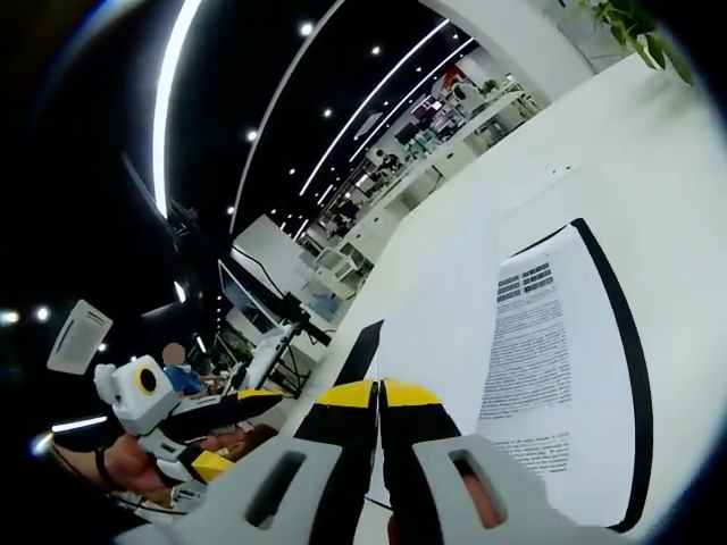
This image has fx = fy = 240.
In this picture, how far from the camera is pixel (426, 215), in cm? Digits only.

84

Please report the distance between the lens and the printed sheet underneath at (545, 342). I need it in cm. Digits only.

16

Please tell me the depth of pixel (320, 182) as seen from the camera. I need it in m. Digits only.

5.56

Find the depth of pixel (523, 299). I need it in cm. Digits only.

22

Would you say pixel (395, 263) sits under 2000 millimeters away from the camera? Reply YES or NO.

YES.

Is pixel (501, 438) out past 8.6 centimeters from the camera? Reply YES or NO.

YES.

